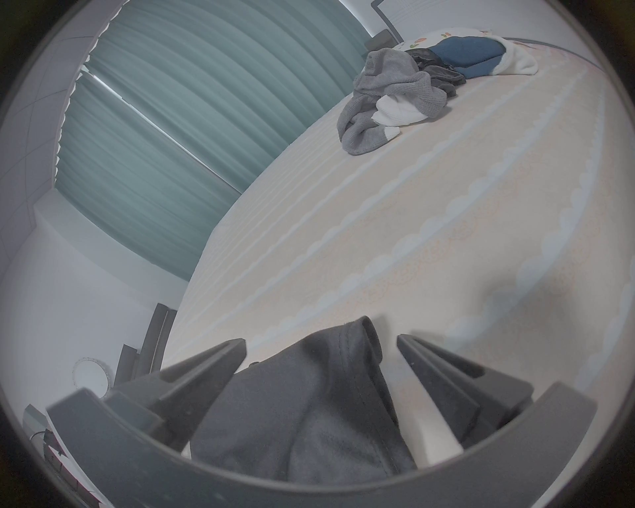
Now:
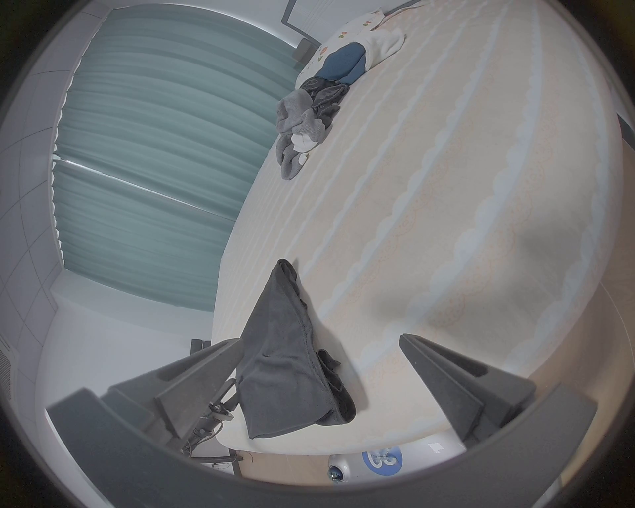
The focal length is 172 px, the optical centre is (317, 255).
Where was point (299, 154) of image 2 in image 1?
[381, 126]
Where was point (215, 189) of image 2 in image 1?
[232, 152]
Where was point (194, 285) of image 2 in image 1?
[177, 247]
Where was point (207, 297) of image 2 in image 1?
[186, 265]
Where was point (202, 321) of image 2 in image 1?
[173, 287]
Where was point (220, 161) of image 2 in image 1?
[248, 124]
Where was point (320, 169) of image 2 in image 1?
[444, 153]
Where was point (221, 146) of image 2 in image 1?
[256, 107]
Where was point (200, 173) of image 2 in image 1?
[222, 129]
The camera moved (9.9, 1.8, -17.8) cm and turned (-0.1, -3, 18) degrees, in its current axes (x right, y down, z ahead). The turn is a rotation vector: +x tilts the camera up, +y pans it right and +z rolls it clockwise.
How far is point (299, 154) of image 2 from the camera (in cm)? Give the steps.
Same point in image 1: (381, 126)
Lens distortion: too large to triangulate
Depth by eye ≈ 41.9 cm
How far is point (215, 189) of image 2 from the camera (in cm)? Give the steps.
Same point in image 1: (232, 152)
Lens distortion: too large to triangulate
Depth by eye ≈ 139.2 cm
